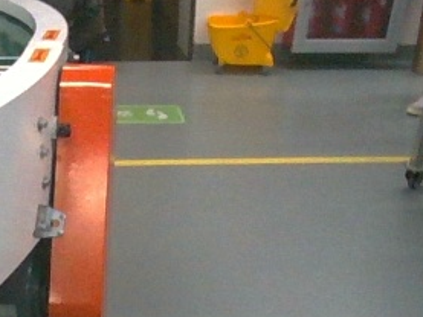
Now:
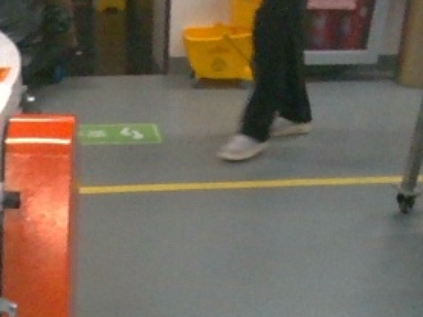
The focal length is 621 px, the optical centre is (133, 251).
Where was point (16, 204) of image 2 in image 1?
[67, 134]
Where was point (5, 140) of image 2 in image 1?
[59, 84]
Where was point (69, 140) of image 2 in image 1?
[110, 85]
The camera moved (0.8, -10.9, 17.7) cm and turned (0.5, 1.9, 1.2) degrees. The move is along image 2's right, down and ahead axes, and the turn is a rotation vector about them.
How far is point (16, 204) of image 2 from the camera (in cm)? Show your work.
Same point in image 1: (67, 134)
Lens distortion: small
Without the rotation = (67, 134) rotated by (-0.5, -1.9, -1.2) degrees = (44, 141)
Shift in y = 141 - 204 = -63 px
Pixels from centre = 141 - 251 = -110 px
Depth = (focal length · move down - pixels from centre · move ahead) / shift = (621 · (-10.9) - (-110) · 17.7) / (-63) = (-6768.9 - (-1947)) / (-63) = -4821.9 / (-63) = 76.5 cm
